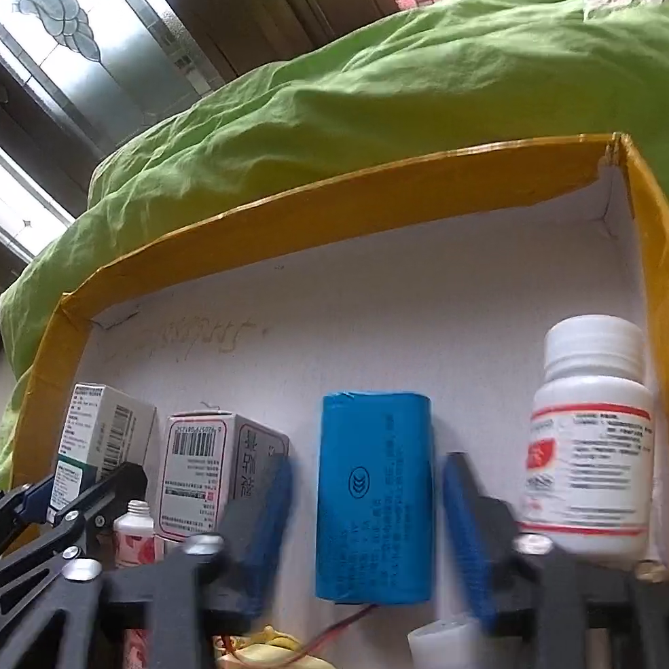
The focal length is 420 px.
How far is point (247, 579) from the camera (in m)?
0.074
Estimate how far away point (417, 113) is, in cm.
14.6
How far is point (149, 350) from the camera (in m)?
0.212
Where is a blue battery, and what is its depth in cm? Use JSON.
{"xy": [376, 497], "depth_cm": 11.7}
